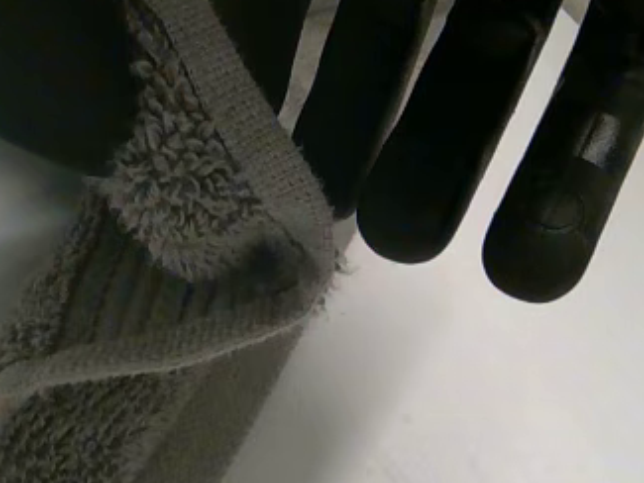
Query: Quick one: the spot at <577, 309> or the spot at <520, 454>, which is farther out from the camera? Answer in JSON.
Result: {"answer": "spot at <577, 309>"}
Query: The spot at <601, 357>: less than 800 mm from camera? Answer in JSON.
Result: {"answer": true}
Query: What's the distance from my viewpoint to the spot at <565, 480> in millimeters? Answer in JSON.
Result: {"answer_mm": 385}
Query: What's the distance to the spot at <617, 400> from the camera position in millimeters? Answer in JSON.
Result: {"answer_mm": 432}
